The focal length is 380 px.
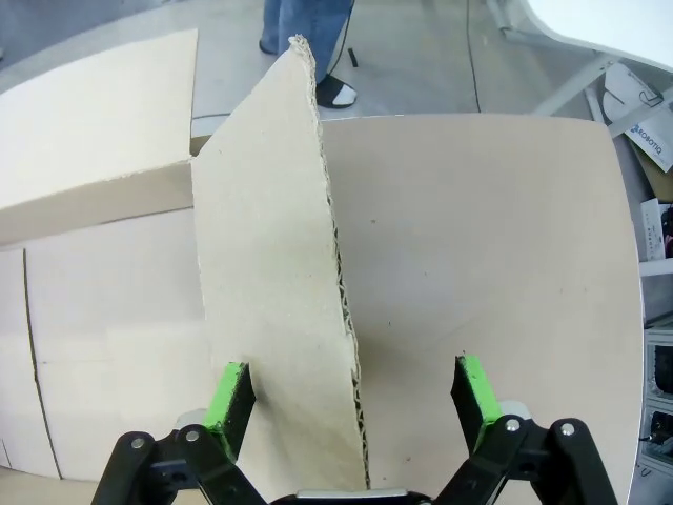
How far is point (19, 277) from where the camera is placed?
1.042ft

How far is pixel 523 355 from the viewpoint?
282 millimetres

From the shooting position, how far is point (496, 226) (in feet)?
0.973

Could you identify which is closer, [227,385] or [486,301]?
[227,385]

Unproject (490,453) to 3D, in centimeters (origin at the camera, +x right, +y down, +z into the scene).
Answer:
(3.9, 4.7, 8.1)

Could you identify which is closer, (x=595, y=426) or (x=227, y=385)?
(x=227, y=385)

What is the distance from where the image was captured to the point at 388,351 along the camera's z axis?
0.290 m

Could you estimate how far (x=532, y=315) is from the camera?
0.939ft

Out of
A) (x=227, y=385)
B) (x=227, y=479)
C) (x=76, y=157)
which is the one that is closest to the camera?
(x=227, y=479)

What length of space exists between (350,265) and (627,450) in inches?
13.03

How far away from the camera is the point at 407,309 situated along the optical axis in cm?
29.3

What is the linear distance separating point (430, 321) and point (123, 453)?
0.246 m

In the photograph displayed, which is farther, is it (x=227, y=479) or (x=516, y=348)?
(x=516, y=348)

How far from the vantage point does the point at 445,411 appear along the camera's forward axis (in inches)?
11.08

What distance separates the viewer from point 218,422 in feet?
0.349

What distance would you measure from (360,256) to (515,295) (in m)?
0.133

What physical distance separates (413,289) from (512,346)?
9.6cm

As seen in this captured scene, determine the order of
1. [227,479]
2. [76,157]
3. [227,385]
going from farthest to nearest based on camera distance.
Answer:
[76,157] > [227,385] > [227,479]

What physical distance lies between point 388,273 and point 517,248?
0.368 ft

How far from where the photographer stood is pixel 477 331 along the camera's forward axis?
0.288 metres

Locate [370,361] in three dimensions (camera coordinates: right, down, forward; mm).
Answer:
(31, 75, 289)

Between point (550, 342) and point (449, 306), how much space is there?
9.7 centimetres

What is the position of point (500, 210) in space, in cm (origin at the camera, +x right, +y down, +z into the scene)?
(14.2, -4.5, 29.8)
